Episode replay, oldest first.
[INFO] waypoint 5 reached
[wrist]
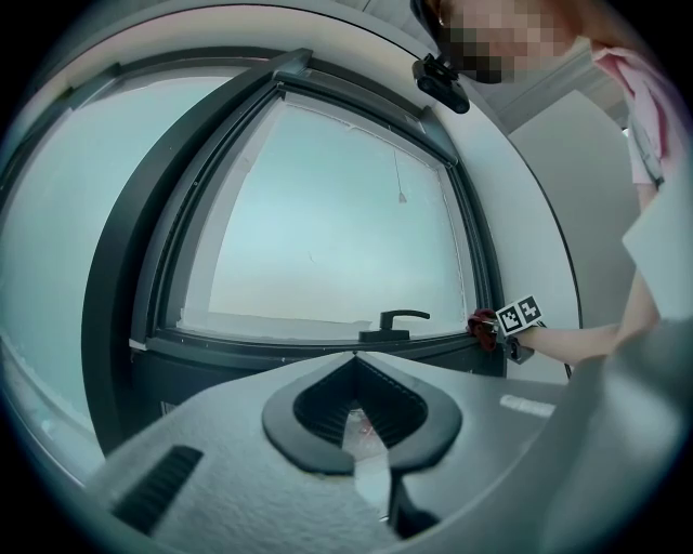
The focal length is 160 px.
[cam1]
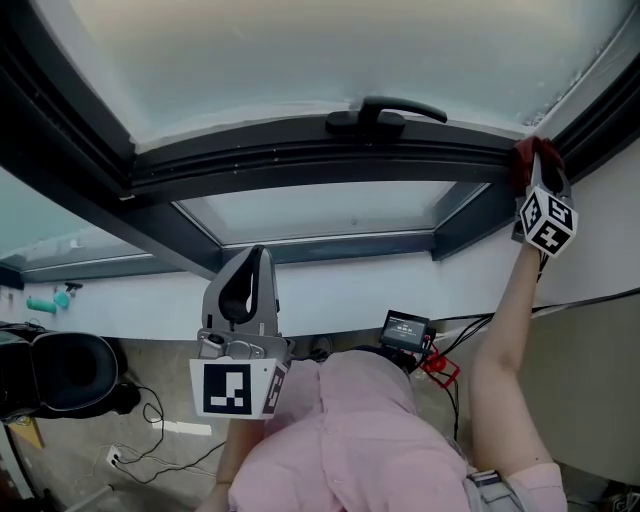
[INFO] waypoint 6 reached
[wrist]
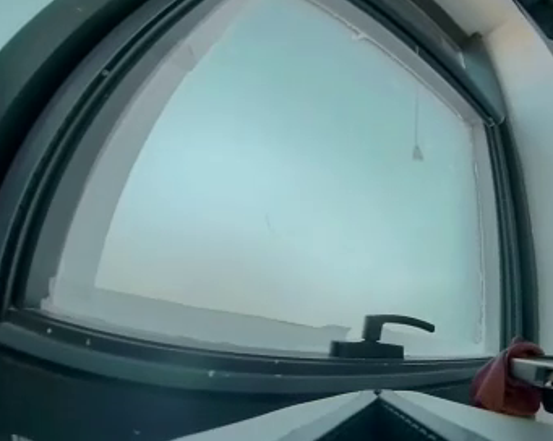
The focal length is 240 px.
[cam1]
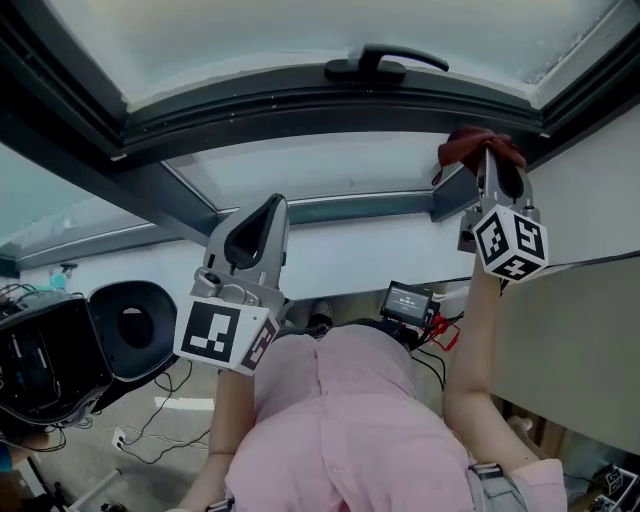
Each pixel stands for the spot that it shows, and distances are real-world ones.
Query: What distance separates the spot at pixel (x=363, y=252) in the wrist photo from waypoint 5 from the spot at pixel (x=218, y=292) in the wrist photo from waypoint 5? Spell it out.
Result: thirty-one centimetres
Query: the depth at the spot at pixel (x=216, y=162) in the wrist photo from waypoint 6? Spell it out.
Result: thirty-four centimetres
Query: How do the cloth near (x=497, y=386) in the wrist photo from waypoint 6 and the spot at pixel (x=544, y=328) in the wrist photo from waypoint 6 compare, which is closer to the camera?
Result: the cloth near (x=497, y=386) in the wrist photo from waypoint 6
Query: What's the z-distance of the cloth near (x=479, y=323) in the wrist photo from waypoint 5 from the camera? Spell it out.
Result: forty centimetres
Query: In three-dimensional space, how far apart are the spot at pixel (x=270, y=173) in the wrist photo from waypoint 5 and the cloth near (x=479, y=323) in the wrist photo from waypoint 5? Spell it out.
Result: sixty-nine centimetres
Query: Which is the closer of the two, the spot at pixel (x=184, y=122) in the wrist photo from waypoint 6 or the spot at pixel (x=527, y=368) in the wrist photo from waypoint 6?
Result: the spot at pixel (x=527, y=368) in the wrist photo from waypoint 6
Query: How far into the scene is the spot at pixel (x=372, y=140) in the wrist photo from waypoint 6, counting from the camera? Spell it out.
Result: forty-four centimetres
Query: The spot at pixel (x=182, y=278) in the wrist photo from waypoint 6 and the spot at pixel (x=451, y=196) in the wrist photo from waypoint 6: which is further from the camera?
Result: the spot at pixel (x=451, y=196) in the wrist photo from waypoint 6
